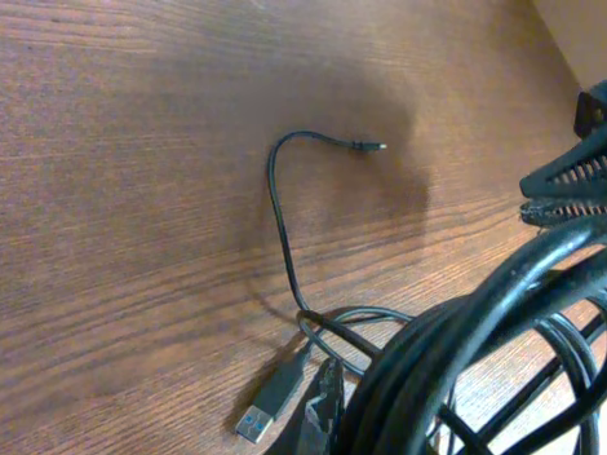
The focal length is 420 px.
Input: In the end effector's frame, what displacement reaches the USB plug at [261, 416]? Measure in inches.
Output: The fingertips need to go 1.9 inches to the left, 3.5 inches down and 2.6 inches forward.
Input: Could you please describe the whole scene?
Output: A brown wood-grain surface fills most of the view, with a thin black cable lying across it that has a small connector at one end and a larger USB plug nearby. A thick bundle of coiled black cables takes up the lower right, close to the camera. At the right edge are dark, ridged gripper fingers, and a plain beige area shows in the top right corner.
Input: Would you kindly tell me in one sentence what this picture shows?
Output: The picture shows black cables, including one with a USB plug, on a brown wood-grain surface, with part of a dark gripper at the right edge.
